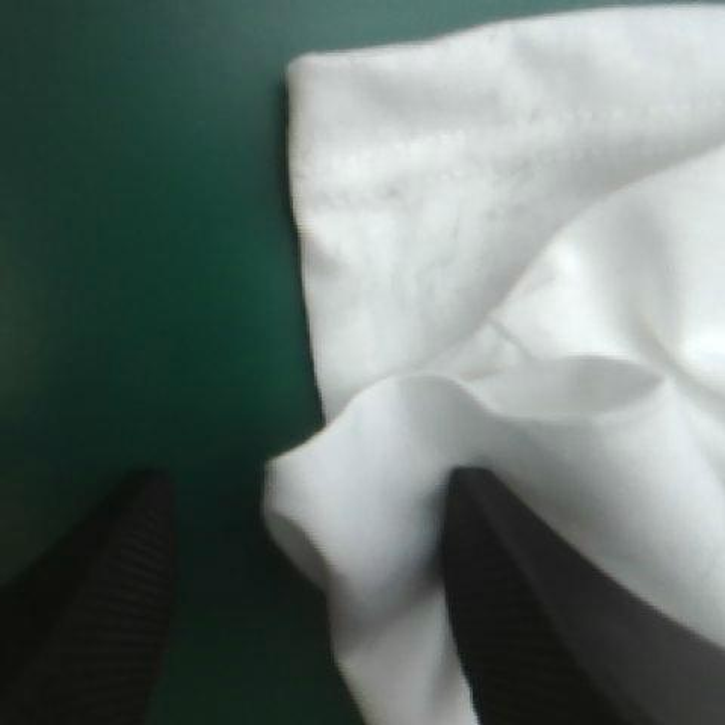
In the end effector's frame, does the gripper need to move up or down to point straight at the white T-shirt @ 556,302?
Up
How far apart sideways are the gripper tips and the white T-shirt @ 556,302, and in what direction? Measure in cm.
Right 3.9 centimetres
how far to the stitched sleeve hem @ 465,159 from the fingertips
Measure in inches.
2.4 inches
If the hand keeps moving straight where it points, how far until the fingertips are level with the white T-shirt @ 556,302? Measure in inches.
0.5 inches
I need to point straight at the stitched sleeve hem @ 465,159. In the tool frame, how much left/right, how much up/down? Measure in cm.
Right 2.3 centimetres / up 5.5 centimetres
